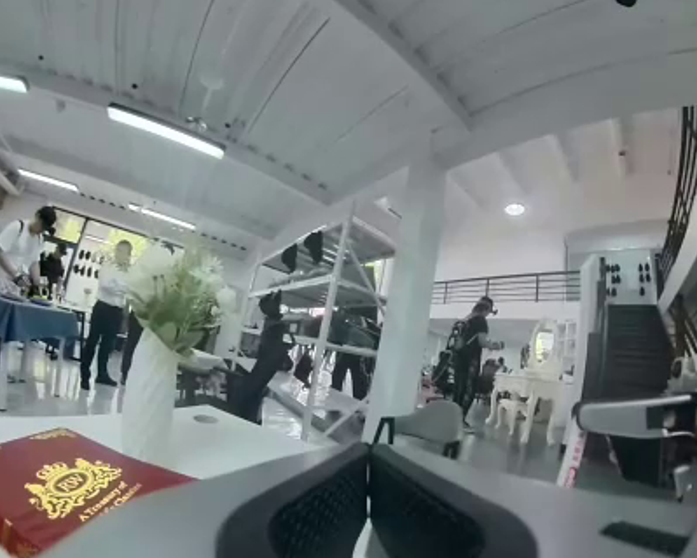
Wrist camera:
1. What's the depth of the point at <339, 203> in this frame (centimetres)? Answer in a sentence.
The range from the camera to the point at <339, 203> is 310 centimetres.
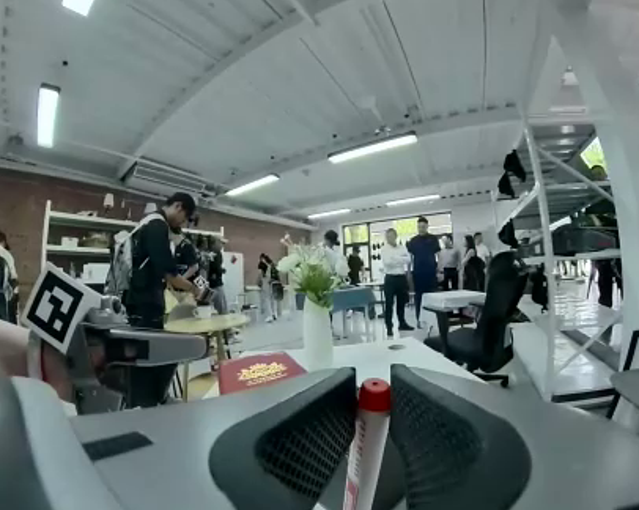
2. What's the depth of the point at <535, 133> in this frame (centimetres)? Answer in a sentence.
The range from the camera to the point at <535, 133> is 104 centimetres.
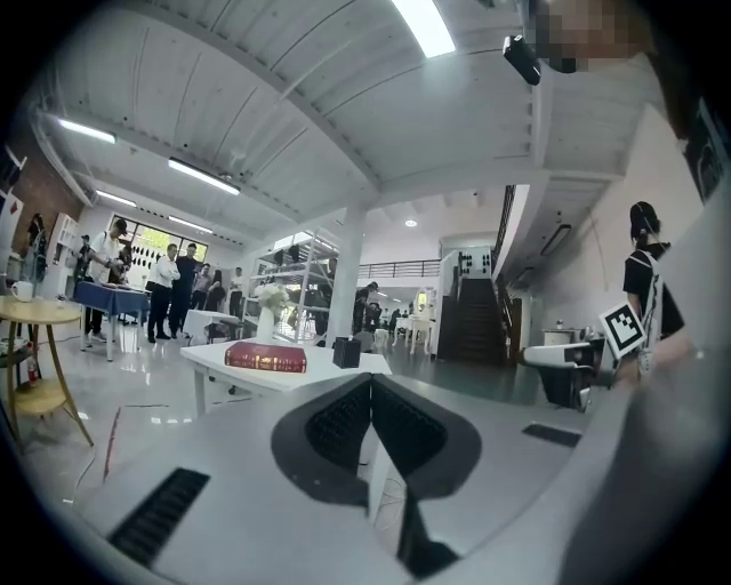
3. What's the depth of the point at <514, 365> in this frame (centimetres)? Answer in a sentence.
The range from the camera to the point at <514, 365> is 246 centimetres.
